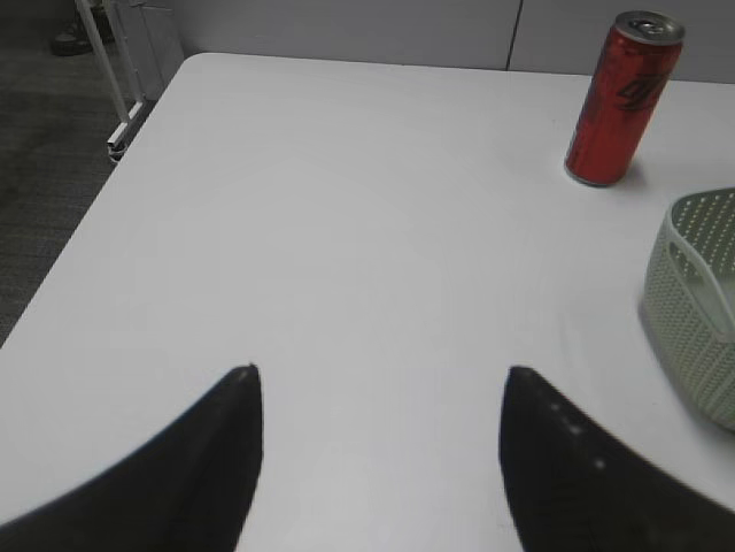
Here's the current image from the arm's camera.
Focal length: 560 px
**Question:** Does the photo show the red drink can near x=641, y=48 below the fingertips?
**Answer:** no

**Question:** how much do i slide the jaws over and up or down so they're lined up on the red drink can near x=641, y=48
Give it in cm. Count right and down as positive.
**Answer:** [+20.1, -7.1]

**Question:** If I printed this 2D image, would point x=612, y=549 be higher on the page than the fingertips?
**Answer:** no

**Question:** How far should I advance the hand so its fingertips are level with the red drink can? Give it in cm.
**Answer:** 36.1

